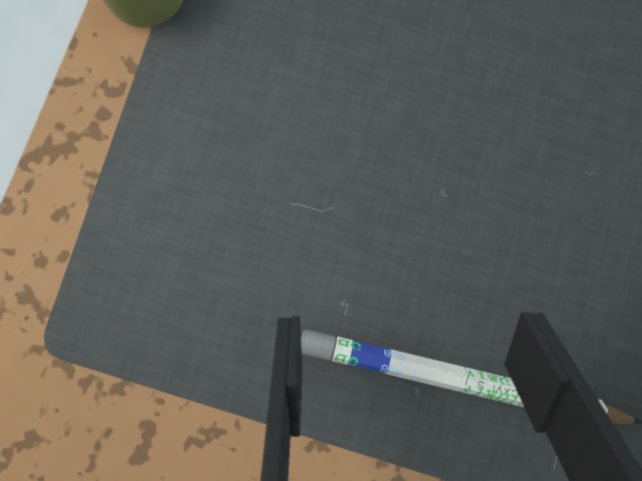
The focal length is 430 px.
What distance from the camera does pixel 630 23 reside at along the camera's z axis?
0.196m

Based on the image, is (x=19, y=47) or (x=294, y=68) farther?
(x=19, y=47)

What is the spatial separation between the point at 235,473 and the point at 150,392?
0.049m

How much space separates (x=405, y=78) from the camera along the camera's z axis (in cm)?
19.3

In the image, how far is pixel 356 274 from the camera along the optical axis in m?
0.186

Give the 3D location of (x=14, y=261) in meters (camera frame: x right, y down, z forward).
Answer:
(-0.134, 0.009, 0.186)

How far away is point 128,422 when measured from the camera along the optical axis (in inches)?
7.13

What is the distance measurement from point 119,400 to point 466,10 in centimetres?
23.2

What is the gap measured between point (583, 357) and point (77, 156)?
0.238 m

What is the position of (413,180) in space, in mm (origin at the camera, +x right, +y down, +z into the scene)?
(41, -27, 190)

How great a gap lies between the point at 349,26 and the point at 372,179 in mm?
72

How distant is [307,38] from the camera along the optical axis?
0.639 feet

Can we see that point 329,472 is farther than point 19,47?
No

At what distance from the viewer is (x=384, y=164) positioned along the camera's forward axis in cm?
19.0

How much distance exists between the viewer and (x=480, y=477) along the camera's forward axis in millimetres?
180

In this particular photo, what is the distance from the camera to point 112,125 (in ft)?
0.628
